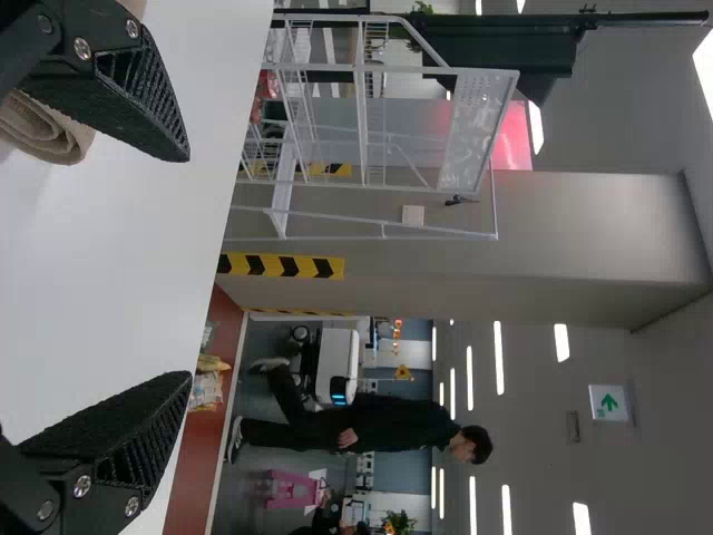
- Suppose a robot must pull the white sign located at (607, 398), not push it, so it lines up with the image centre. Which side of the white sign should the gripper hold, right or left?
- left
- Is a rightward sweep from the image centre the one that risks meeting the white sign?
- yes
